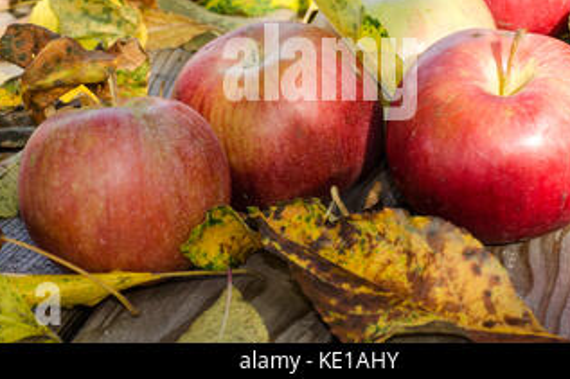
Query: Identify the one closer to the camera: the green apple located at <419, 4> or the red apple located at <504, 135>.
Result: The red apple.
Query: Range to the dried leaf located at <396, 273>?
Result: About 0.451m.
